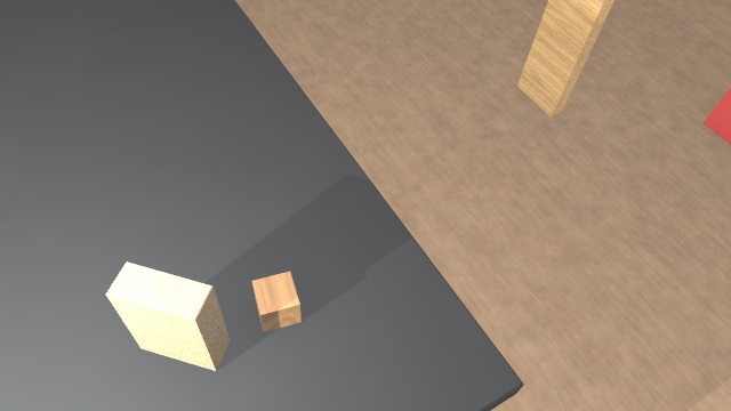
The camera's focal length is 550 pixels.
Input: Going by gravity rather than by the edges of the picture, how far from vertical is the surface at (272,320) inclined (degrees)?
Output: 0°
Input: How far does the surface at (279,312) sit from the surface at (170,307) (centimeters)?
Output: 11 centimeters
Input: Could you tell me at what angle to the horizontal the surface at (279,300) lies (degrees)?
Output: 0°
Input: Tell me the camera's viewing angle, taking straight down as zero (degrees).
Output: 37°
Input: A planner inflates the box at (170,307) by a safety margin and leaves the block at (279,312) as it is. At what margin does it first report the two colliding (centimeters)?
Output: 3 centimeters
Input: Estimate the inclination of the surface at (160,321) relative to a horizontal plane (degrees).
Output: 90°
